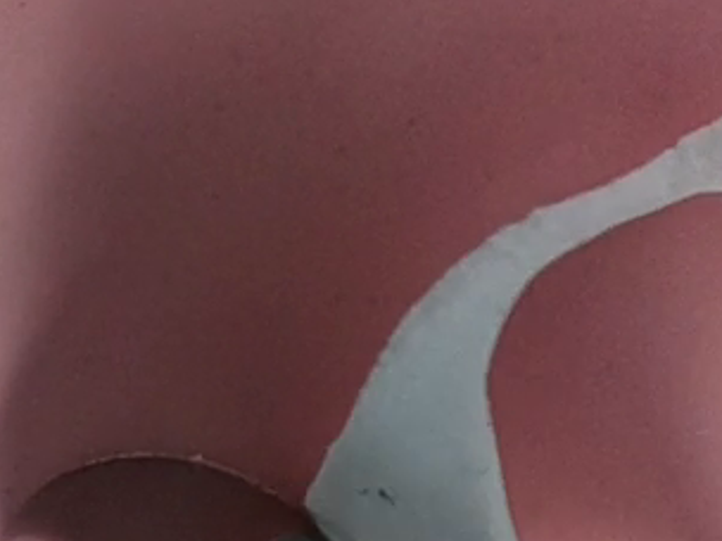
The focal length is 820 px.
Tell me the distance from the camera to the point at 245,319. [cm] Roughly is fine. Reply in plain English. That's 10cm.
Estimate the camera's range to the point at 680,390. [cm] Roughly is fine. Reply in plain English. Around 10cm.
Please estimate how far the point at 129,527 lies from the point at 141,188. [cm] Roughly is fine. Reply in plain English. 4cm or so.
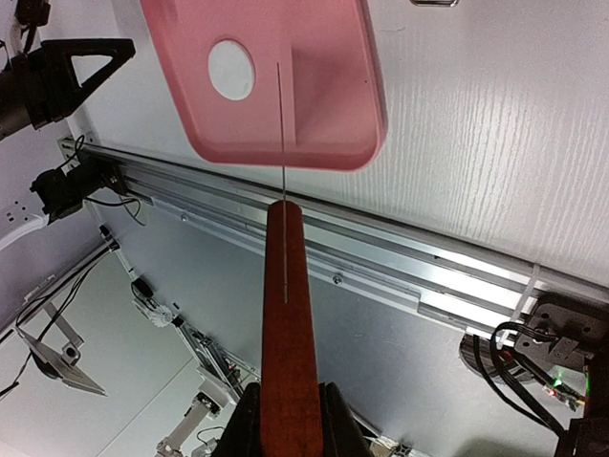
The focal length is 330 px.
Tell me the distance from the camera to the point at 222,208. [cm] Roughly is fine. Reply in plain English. That's 38cm.
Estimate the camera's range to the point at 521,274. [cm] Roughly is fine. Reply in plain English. Around 21cm.
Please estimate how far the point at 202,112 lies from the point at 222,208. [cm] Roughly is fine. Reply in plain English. 12cm or so.
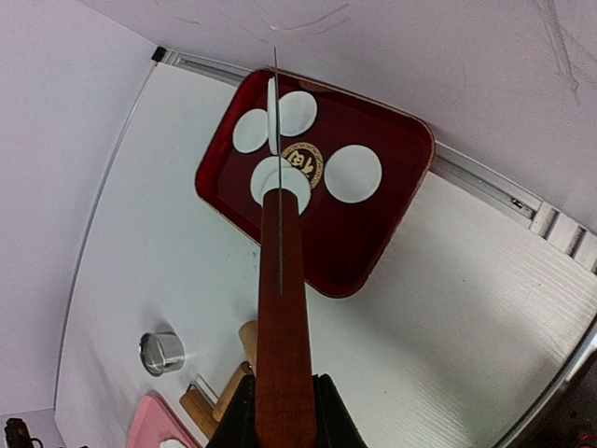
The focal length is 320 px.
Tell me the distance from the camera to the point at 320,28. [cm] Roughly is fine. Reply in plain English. That's 18cm.
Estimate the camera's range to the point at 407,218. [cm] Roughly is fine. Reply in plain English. Around 26cm.
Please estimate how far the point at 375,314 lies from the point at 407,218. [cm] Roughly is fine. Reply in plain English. 9cm or so.
